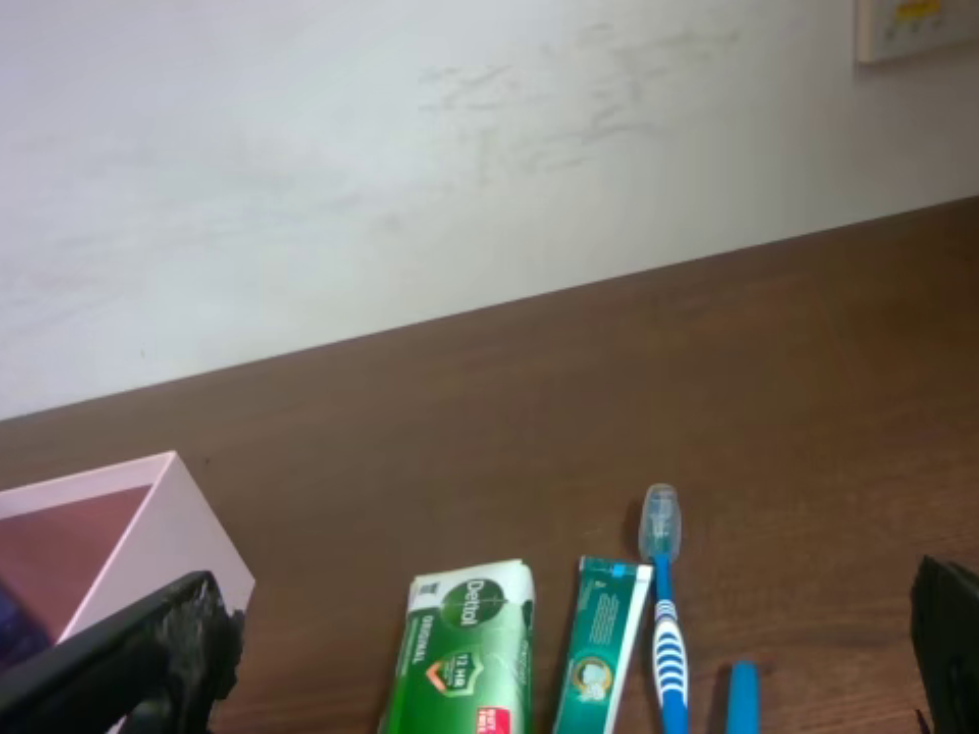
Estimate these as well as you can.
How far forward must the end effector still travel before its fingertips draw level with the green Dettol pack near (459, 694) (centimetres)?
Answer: 9.8 cm
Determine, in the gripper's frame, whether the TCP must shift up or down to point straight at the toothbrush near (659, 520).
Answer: Down
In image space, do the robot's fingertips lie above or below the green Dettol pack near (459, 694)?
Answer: Above
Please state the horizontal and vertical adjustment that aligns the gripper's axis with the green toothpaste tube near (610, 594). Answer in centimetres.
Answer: Right by 2.9 cm and down by 14.2 cm
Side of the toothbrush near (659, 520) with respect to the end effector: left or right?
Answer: Right
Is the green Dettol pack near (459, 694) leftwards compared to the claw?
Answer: Yep
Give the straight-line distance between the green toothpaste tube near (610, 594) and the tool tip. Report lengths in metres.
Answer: 0.209 m
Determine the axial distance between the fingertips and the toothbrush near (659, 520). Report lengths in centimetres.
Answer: 18.1 cm
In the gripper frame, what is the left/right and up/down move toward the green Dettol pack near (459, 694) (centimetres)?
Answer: Left by 3.1 cm and down by 14.0 cm
